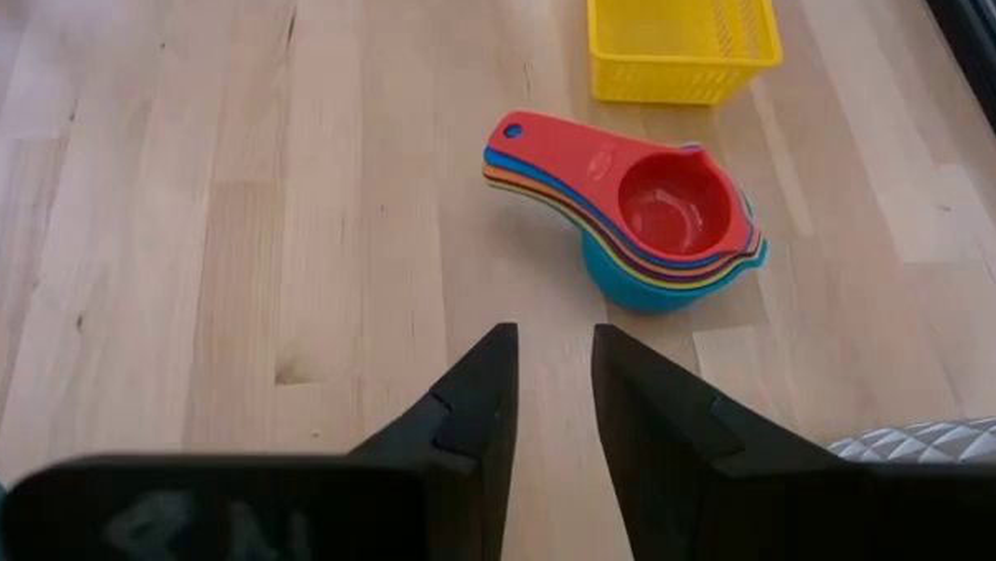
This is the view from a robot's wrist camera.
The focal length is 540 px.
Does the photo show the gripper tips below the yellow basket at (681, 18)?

Yes

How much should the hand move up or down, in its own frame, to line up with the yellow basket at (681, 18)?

3.4 in up

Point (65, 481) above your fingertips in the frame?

No

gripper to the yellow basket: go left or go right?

Right

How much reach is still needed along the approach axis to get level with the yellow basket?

13.0 in

